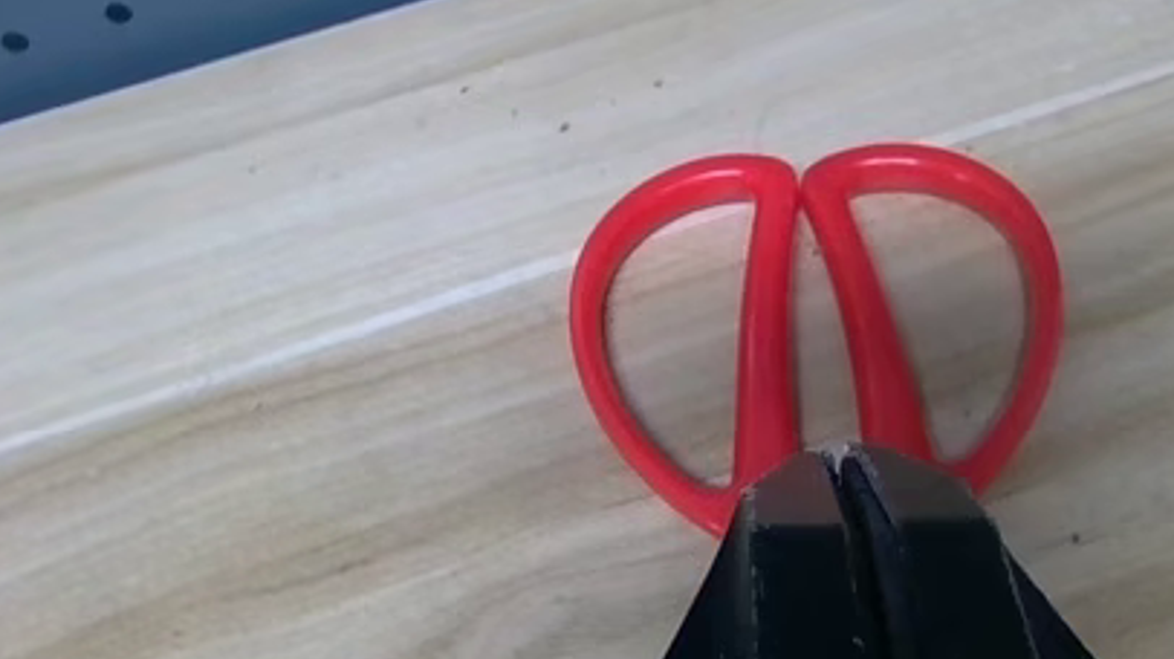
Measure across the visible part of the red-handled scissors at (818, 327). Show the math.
Physical span: about 8.7 cm
Endpoints: (579, 368), (1058, 288)
Apparent span = sqrt((1058 - 579)^2 + (368 - 288)^2) = 486 px
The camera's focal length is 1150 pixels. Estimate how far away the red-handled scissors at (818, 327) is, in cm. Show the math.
Distance = focal length * physical span / apparent span = 1150 * 8.7 / 486 = 20.6 cm
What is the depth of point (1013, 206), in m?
0.22
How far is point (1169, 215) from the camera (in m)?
0.22
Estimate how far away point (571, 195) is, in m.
0.24
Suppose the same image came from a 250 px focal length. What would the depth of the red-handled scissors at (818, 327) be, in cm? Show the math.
Distance = focal length * physical span / apparent span = 250 * 8.7 / 486 = 4.5 cm
